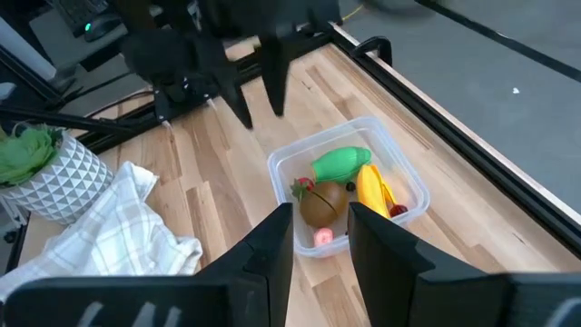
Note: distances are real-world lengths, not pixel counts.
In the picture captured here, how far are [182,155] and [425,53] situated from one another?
1842mm

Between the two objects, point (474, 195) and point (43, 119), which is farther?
point (43, 119)

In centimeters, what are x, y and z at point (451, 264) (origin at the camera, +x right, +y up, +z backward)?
(3.3, -2.1, -6.1)

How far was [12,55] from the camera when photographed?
7.932 feet

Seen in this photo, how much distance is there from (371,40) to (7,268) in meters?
0.78

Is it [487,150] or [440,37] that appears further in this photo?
[440,37]

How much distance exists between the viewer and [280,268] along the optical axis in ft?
0.24

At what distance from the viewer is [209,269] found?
0.06 metres

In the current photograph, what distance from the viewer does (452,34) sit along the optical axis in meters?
1.95

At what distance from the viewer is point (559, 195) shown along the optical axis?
117.2 centimetres

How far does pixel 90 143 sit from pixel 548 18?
98.18 inches

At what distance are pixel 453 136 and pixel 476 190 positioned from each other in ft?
0.28

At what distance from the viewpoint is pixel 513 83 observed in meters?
1.58

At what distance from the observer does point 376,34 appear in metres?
2.17

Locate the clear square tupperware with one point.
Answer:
(398,173)

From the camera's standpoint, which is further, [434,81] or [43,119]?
[434,81]

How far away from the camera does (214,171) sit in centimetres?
52.5

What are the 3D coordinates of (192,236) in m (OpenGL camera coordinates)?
(-0.161, -0.112, -0.454)
